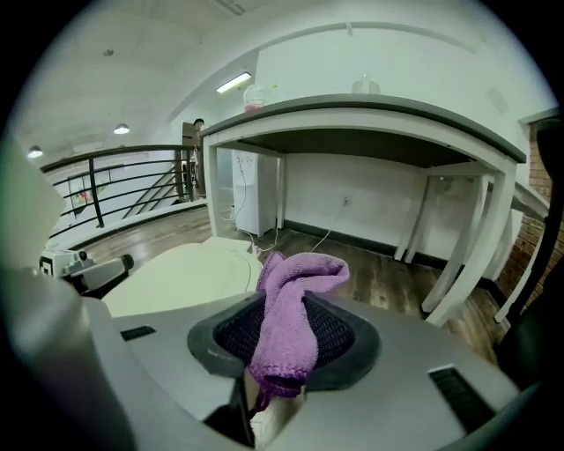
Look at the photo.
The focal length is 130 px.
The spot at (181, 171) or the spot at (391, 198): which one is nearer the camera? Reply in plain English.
The spot at (391, 198), it seems.
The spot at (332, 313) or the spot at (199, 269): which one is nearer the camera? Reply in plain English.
The spot at (332, 313), it seems.
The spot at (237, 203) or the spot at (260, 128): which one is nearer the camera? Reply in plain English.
The spot at (260, 128), it seems.
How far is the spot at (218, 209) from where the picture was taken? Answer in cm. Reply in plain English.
The depth is 68.4 centimetres.
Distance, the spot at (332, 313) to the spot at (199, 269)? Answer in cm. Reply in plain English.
Close to 19.0 centimetres.
